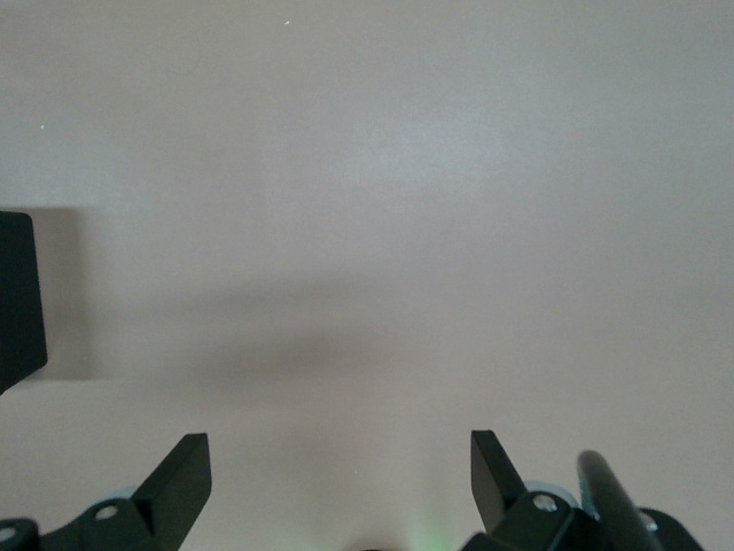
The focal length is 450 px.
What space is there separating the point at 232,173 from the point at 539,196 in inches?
16.83

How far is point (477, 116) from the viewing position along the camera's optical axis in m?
0.60

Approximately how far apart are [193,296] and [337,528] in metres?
0.43

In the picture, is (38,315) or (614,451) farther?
(614,451)

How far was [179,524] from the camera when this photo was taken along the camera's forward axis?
0.415ft

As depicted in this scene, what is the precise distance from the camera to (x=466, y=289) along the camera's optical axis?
638 mm

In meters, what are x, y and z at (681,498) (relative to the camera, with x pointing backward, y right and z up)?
(-0.690, 0.489, -0.347)

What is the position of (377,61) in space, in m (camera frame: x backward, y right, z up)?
(-0.588, 0.011, 0.287)

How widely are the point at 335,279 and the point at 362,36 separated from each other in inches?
12.92

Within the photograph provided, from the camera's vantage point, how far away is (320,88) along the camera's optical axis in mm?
594

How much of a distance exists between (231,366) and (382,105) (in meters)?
0.43

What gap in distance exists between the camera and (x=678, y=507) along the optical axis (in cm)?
69.2

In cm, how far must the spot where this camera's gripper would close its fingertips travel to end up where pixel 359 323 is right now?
48.3

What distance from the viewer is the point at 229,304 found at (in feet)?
2.11

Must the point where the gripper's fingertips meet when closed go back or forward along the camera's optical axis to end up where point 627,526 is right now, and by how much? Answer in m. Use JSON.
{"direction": "back", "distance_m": 0.068}

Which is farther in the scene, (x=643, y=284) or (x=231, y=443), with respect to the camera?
(x=231, y=443)

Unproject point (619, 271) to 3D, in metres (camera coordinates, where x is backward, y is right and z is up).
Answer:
(-0.632, 0.358, 0.008)

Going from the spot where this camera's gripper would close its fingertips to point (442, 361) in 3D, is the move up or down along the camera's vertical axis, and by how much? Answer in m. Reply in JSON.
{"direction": "down", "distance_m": 0.064}

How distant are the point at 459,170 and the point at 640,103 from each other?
0.26m

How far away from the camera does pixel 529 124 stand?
600mm

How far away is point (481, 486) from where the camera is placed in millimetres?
143

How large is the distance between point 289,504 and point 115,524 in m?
0.67

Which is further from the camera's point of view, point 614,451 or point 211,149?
point 614,451

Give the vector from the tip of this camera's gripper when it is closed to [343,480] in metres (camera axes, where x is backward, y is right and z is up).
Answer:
(-0.524, -0.030, -0.256)

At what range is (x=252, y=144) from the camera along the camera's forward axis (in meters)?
0.60
